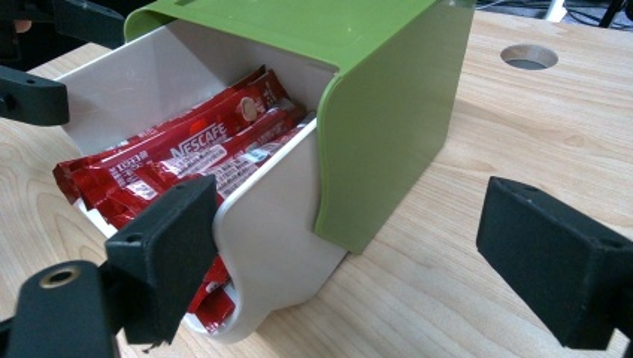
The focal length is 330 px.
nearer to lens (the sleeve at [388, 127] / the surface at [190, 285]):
the surface at [190, 285]
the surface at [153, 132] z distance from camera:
182 millimeters
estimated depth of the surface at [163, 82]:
191 millimeters
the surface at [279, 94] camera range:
225 millimeters
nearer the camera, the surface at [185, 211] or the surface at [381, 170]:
the surface at [185, 211]
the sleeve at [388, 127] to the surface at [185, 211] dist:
107 millimeters
